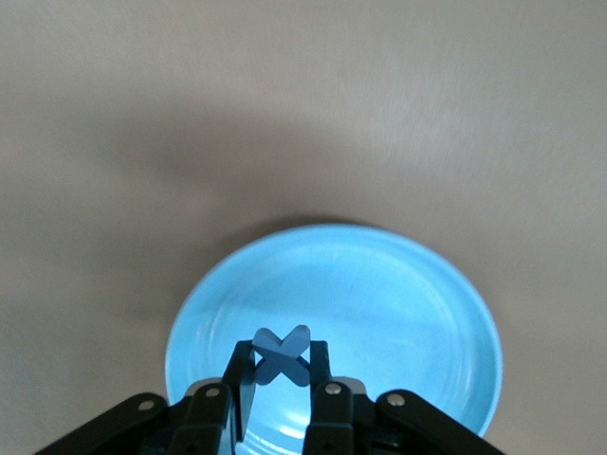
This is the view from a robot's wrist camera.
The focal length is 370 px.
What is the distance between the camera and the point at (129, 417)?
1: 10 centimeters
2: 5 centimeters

1

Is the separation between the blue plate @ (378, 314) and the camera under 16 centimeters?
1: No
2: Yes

1

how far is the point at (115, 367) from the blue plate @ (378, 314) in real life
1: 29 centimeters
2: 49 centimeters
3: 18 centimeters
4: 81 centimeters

3

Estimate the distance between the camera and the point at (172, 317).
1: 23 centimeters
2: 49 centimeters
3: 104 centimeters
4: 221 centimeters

1

